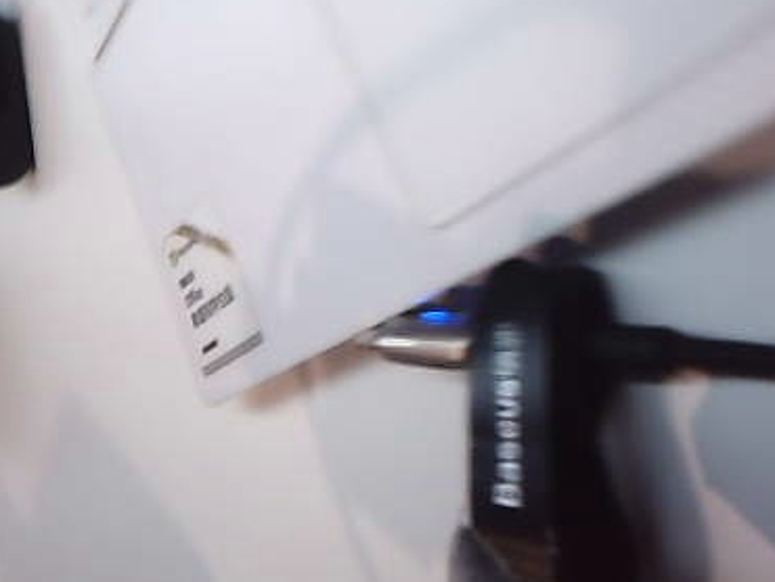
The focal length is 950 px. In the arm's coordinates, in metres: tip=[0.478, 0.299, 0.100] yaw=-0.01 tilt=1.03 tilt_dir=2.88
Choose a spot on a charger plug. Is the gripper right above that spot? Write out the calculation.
Charger plug: pixel (545, 467)
Going straight down, the gripper lands at: (510, 429)
Offset right in the picture ~ 0.006 m
Offset up in the picture ~ -0.002 m
Picture right, in the arm's axes = (cos(yaw), sin(yaw)) = (cos(-0.01), sin(-0.01)) = (1.000, -0.010)
Picture up, in the arm's axes = (-sin(yaw), cos(yaw)) = (0.010, 1.000)
Move = offset right * picture right + offset up * picture up = 0.006 * (1.000, -0.010) + (-0.002) * (0.010, 1.000) = (0.006, -0.002) m
Goal = tip + move = (0.478, 0.299) + (0.006, -0.002) = (0.484, 0.297) m
Distance to move = sqrt(0.006**2 + (-0.002)**2) = 0.006 m
Lined up (within 0.02 m)? 0.006 < 0.02, so yes
